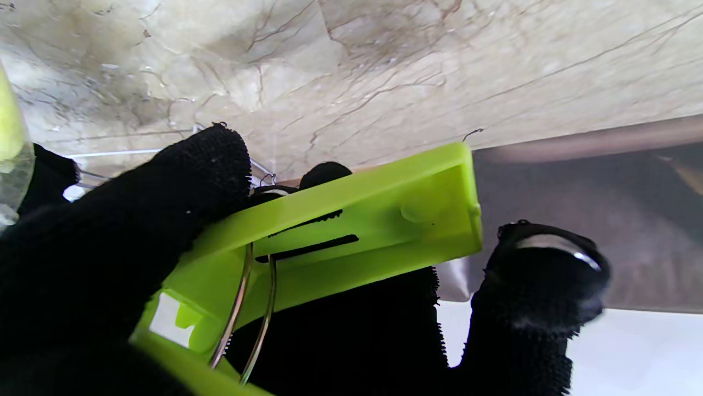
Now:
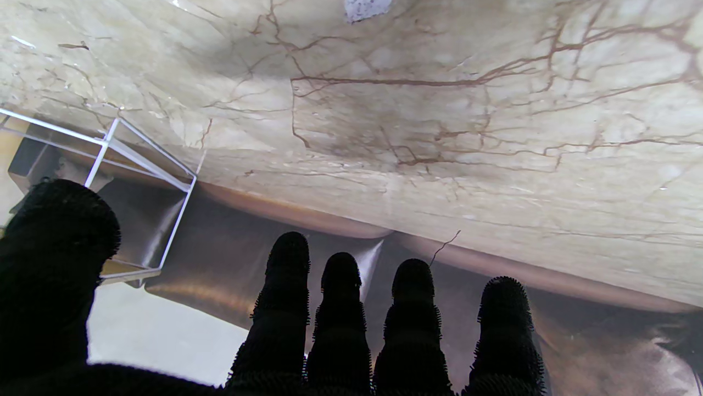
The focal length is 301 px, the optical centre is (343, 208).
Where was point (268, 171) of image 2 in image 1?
[328, 125]
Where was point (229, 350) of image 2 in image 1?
hidden
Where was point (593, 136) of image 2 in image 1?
out of view
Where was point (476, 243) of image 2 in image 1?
[577, 117]
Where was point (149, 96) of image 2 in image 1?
[206, 70]
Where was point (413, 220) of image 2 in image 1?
[490, 117]
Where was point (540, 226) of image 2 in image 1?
[646, 29]
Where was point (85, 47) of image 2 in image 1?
[148, 35]
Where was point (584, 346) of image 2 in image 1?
out of view
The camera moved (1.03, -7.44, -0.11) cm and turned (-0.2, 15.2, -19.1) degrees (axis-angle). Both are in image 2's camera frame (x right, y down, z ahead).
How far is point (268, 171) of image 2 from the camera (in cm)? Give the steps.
Same point in image 1: (328, 125)
Lens distortion: small
Corrected for the turn = (328, 125) rotated by (0.2, -15.2, 19.1) degrees = (277, 107)
Disparity in y = 107 - 171 = -64 px
Pixels from centre = 107 - 208 = -101 px
Depth = (focal length * move down - pixels from centre * move ahead) / disparity = (301 * (-7.44) - (-101) * (-0.11)) / (-64) = (-2239.44 - 11.11) / (-64) = -2250.55 / (-64) = 35.2 cm
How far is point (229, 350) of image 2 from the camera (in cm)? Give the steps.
Same point in image 1: hidden, so can't triangulate
Depth: about 46.6 cm
